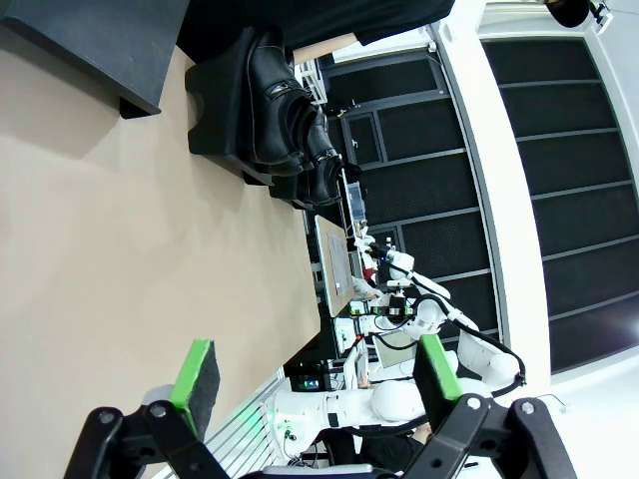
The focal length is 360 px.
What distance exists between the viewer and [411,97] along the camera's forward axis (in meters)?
4.775

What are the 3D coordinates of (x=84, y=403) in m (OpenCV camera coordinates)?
(-0.203, 0.137, 0.246)

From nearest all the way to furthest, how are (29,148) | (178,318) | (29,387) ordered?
(29,387)
(29,148)
(178,318)

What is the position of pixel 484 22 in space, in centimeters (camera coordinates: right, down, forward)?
(234.5, -314.7, 405.7)

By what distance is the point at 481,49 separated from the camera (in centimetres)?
415.7

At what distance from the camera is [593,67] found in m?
3.727

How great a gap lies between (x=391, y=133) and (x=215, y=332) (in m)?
4.860

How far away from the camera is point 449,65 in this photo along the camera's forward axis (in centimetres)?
433.2

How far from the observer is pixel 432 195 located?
15.528ft

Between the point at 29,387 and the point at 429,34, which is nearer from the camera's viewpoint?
the point at 29,387

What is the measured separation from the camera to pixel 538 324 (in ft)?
12.733

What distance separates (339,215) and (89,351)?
4.920 meters

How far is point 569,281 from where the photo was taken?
3846 millimetres

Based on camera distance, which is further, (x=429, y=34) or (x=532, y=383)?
(x=429, y=34)

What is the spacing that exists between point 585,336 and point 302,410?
180.68 inches

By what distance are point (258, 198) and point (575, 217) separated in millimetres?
4613

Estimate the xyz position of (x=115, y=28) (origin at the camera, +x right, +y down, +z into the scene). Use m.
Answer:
(-0.185, -0.197, 0.250)

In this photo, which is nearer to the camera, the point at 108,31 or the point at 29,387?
the point at 29,387

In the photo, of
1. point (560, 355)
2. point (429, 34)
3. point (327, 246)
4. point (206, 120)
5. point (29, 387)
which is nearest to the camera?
point (29, 387)

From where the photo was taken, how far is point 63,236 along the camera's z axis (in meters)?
0.264

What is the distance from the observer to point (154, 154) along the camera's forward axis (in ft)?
1.403

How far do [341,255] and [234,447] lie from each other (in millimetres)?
2179

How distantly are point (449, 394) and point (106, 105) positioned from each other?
1.366 ft
